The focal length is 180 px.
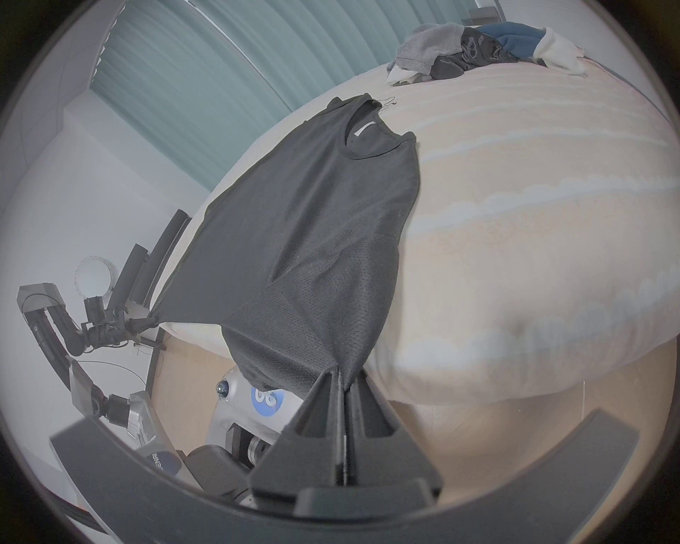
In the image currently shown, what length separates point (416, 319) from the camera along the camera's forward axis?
0.087m

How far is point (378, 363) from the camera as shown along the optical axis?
93 mm

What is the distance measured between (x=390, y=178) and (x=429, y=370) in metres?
0.138

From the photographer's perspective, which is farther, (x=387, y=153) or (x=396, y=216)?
(x=387, y=153)

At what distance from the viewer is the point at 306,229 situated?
17.2 centimetres

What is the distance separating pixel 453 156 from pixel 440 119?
0.085 meters

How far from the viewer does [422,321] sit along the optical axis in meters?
0.085

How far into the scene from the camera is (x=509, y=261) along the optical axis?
7.2cm

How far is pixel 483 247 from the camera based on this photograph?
0.269ft

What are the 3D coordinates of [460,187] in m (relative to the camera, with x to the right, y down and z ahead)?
(0.082, -0.058, 0.105)

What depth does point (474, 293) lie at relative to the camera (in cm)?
7.7

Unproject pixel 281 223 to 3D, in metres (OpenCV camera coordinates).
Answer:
(-0.064, -0.054, 0.193)

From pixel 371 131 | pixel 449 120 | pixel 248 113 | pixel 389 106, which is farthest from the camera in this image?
pixel 248 113

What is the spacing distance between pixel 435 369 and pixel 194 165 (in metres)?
2.790

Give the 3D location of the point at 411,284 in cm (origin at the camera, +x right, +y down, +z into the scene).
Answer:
(3.9, 0.7, 9.5)

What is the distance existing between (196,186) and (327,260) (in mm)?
2835

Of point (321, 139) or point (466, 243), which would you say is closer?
point (466, 243)

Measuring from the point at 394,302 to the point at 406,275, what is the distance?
0.65 inches

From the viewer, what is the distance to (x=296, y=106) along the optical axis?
1.175m

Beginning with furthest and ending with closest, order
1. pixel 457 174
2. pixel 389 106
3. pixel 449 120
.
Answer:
pixel 389 106
pixel 449 120
pixel 457 174

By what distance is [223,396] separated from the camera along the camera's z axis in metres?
0.338

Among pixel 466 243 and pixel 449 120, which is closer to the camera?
pixel 466 243

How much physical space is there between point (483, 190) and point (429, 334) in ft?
0.319
